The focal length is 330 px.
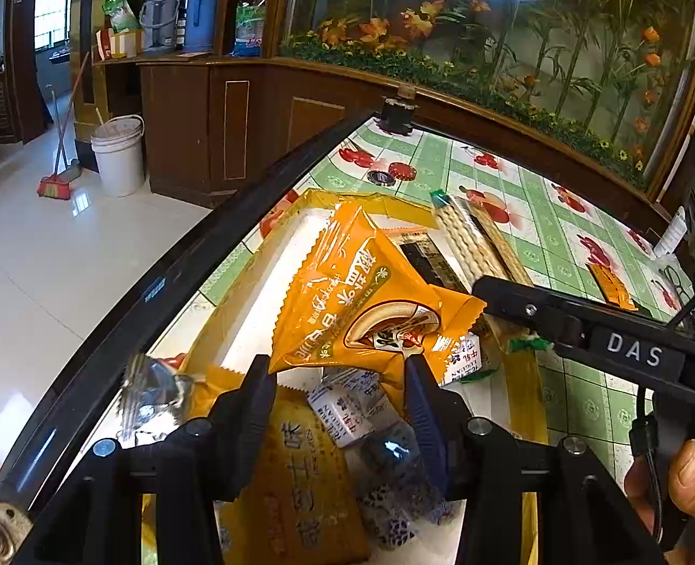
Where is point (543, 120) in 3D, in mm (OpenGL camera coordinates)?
(794, 642, -1058)

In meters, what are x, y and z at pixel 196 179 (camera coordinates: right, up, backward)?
(-0.724, 0.493, -1.429)

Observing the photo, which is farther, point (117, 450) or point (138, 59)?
point (138, 59)

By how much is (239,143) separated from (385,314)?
1494 mm

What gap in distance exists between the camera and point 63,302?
97.6cm

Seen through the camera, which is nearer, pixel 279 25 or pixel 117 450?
pixel 117 450

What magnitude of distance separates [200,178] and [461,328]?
5.144 ft

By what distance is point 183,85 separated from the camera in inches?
43.81

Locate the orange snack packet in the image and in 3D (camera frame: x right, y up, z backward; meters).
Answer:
(355,300), at (0.003, -0.006, -0.111)

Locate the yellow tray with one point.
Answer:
[225, 300]

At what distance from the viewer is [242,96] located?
1.206m

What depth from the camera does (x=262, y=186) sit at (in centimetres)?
33.3

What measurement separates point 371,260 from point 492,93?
1341 mm

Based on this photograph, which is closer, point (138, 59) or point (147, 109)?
point (138, 59)

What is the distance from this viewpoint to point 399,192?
1.302 ft

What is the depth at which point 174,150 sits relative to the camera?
1.347m

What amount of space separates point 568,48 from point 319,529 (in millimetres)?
1543

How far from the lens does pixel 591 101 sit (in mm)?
955

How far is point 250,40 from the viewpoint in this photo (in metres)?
1.086
